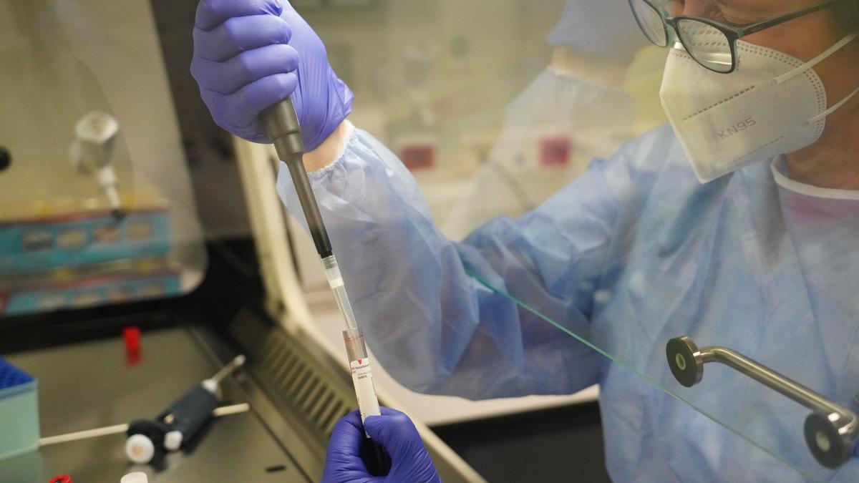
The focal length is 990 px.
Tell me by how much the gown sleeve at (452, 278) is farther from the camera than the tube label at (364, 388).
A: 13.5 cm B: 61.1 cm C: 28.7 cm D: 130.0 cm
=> A: 13.5 cm
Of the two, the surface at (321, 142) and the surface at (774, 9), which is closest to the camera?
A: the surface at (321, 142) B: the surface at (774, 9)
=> B: the surface at (774, 9)
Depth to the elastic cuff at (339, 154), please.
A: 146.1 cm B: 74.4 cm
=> B: 74.4 cm
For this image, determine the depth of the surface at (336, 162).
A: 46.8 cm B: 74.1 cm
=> B: 74.1 cm
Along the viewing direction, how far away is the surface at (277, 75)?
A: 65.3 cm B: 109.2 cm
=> A: 65.3 cm
